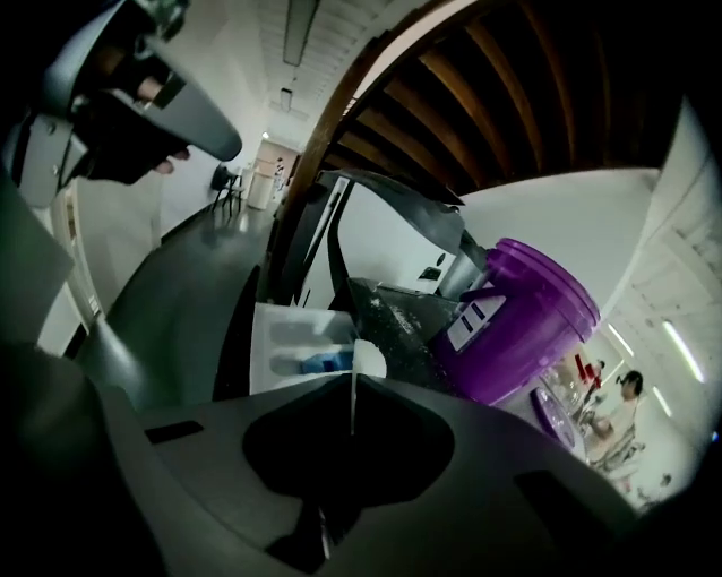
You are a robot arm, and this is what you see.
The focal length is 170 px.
Taking depth into account, what's the distance between the white scoop @ (369,362) and the white detergent drawer @ (297,345) in millimeters? A rough figure will do.
Answer:
109
How far back from the white scoop @ (369,362) is the point at (444,252) along the optical axis in millimeters? A rough figure will do.
Answer:
434
Would the white detergent drawer @ (297,345) be farther from the viewpoint than the point at (478,172)? (Y/N)
Answer:
N
700 millimetres — is the point at (272,240) closer than that to the camera? (Y/N)
Answer:
N
How far is the point at (409,285) from me, looking through this camera in millimeters? A rough figure will do.
Answer:
547
If you measured straight from the point at (478,172) to the point at (493,257) with a ruler, what would you get in millimeters? A rough figure will do.
Answer:
1580
